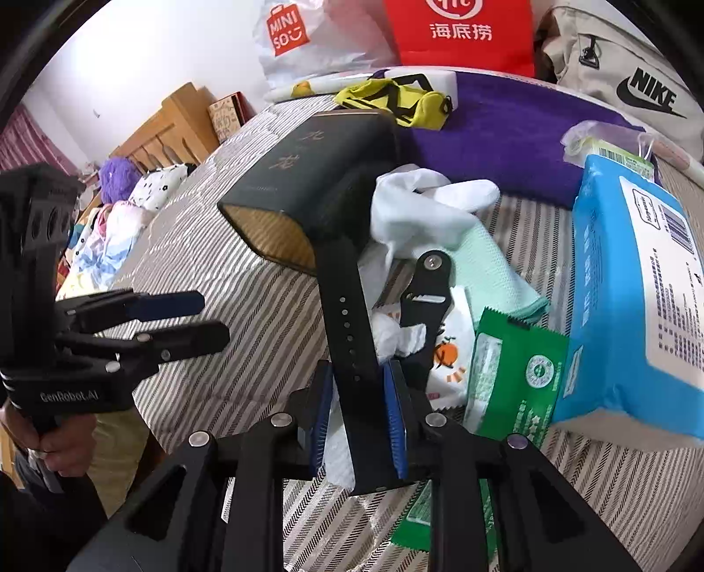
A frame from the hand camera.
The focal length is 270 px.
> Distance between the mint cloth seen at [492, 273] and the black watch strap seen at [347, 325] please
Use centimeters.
8.1 centimeters
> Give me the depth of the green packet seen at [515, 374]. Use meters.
0.110 meters
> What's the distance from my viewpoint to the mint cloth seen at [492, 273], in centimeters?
13.2 centimeters
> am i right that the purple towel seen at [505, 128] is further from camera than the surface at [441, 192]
yep
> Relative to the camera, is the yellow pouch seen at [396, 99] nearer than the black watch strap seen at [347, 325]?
nope
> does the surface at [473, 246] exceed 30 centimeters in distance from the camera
nope
